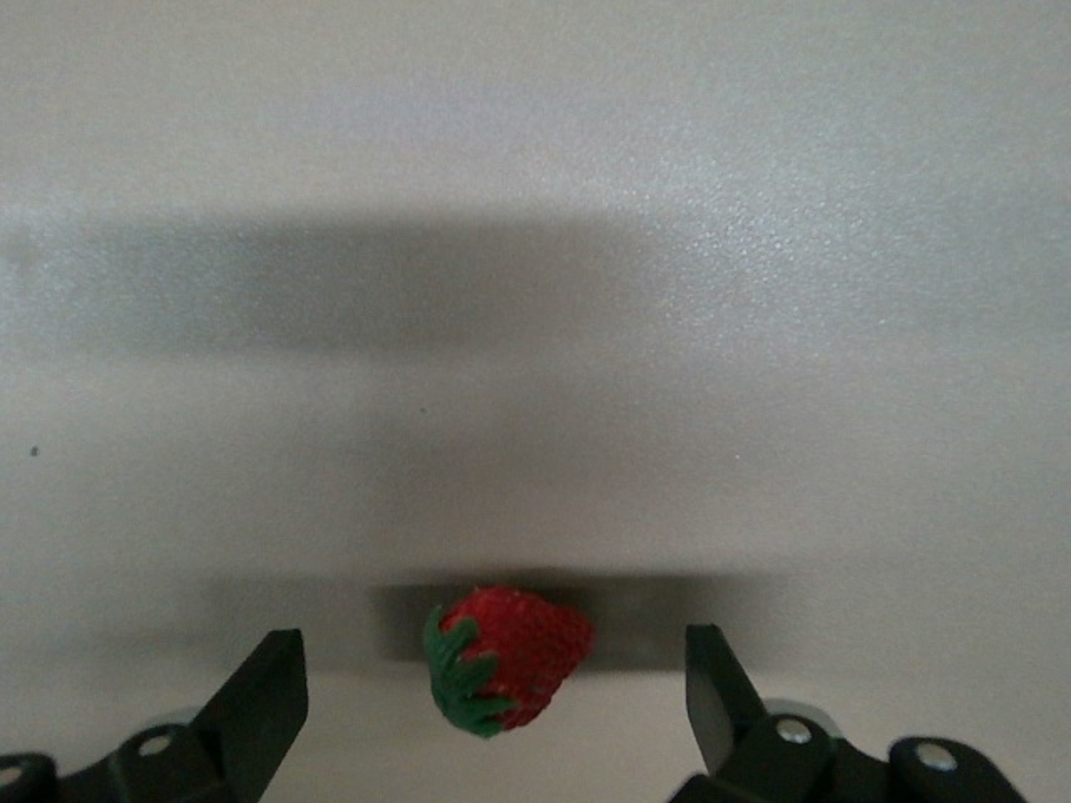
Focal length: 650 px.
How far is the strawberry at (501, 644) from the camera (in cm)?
14.3
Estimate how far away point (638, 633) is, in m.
0.167
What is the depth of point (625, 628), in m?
0.167
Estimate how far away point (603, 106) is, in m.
0.142
